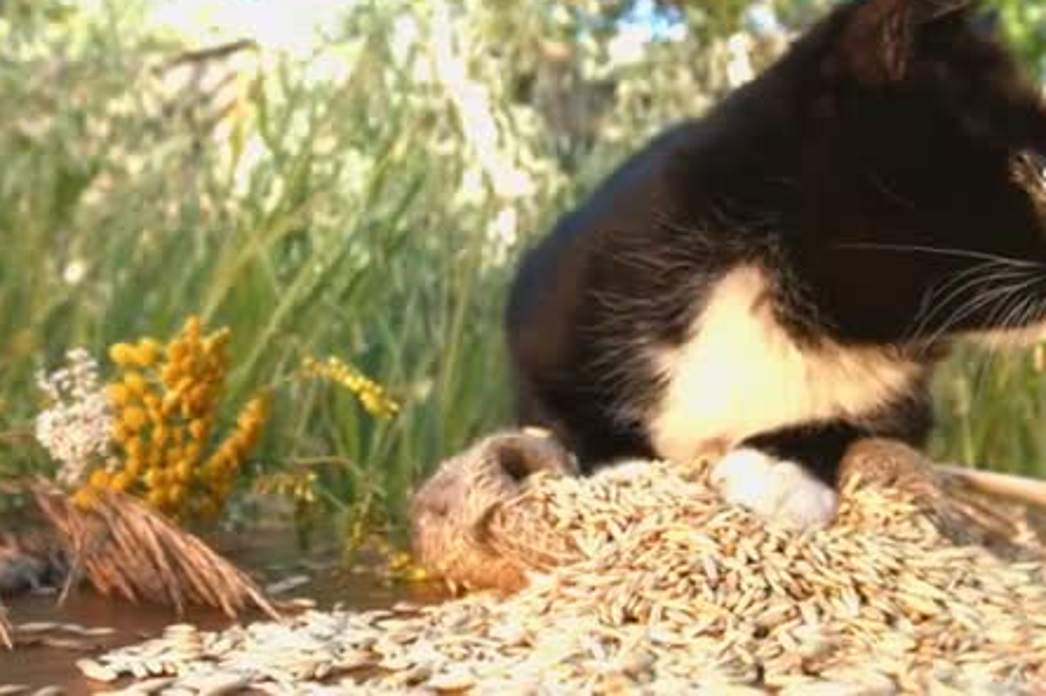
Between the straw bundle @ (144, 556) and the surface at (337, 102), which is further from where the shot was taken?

the surface at (337, 102)

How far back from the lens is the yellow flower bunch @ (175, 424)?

62.8 centimetres

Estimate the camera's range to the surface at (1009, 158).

58.6 centimetres

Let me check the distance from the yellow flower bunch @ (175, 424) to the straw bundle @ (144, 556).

7.3 centimetres

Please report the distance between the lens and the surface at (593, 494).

55.6 centimetres

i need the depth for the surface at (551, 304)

62.2 centimetres

